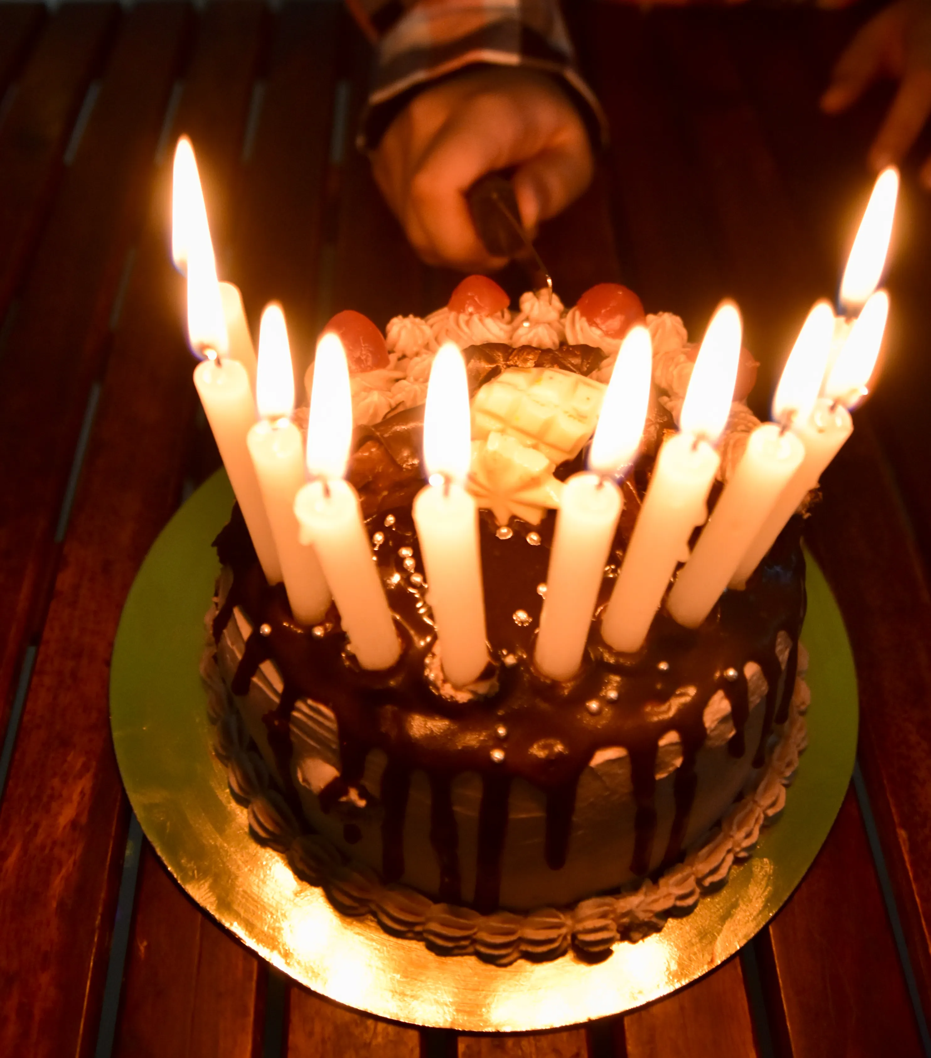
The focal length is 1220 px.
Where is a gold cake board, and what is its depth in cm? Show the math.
Location: (359, 947)
Edge pixels: (121, 762), (777, 905)
Apparent size = √((777 − 121)² + (905 − 762)²) = 671 px
True size ≈ 24.9 cm
Depth = focal length × true size / apparent size = 1220 × 24.9 / 671 = 45.3 cm
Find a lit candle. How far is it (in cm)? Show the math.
Location: (227, 398)
Edge pixels: (193, 242), (269, 582)
Apparent size = √((269 − 193)² + (582 − 242)²) = 348 px
True size ≈ 10.4 cm
Depth = focal length × true size / apparent size = 1220 × 10.4 / 348 = 36.5 cm
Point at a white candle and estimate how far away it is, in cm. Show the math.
Location: (591, 516)
Edge pixels: (549, 675), (641, 329)
Apparent size = √((641 − 549)² + (675 − 329)²) = 358 px
True size ≈ 9.4 cm
Depth = focal length × true size / apparent size = 1220 × 9.4 / 358 = 32.0 cm
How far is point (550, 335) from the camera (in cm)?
50.7
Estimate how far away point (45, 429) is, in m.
0.58
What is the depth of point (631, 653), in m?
0.39
